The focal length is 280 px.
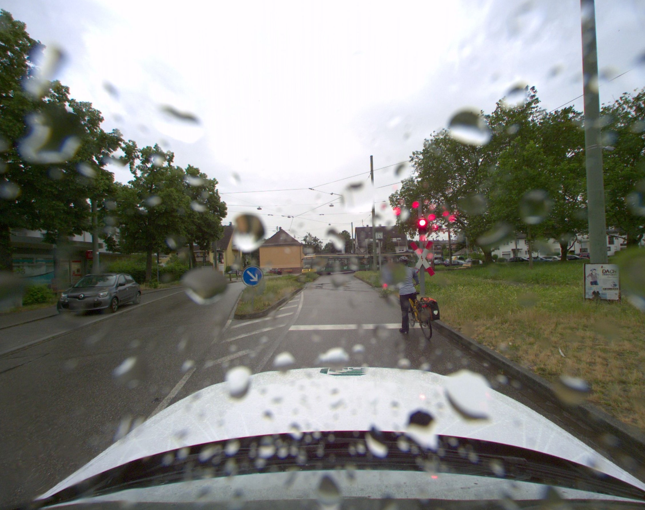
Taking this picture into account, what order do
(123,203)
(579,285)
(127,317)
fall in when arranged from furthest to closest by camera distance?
(123,203) → (127,317) → (579,285)

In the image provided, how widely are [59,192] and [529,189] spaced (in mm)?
26697

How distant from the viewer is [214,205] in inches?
1209

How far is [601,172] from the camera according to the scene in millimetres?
6469

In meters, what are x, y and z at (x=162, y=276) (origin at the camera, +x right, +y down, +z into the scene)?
(-18.07, 2.44, 32.62)

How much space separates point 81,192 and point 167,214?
25.9 feet

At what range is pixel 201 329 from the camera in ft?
26.9

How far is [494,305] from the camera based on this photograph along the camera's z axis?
20.4 ft

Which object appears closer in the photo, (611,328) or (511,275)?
(611,328)

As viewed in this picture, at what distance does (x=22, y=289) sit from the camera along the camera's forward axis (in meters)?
12.5

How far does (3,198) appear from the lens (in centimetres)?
1373

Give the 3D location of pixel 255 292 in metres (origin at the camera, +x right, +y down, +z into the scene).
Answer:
(-3.04, 1.70, 12.98)

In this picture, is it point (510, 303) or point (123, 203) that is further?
point (123, 203)

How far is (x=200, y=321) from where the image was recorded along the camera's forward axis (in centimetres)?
839

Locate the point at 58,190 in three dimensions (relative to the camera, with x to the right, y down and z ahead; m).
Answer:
(-12.50, -3.01, 14.09)

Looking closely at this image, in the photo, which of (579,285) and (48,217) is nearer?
(579,285)

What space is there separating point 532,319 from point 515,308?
0.48 m

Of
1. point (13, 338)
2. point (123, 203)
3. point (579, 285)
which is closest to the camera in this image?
point (579, 285)

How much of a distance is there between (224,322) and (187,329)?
4.25 ft

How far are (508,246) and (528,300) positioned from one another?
76760 mm

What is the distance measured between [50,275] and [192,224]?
1062cm

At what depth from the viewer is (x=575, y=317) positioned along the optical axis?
221 inches

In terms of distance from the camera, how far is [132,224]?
70.2 feet
